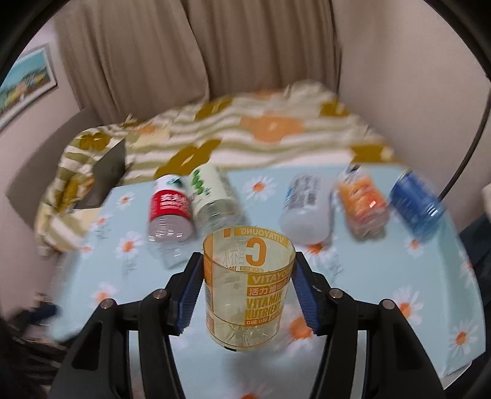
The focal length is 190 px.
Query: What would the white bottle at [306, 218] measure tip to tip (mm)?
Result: Roughly 91 millimeters at its longest.
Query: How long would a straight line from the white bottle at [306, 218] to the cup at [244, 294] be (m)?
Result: My estimate is 0.132 meters.
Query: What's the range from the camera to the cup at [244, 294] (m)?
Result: 0.095 meters.
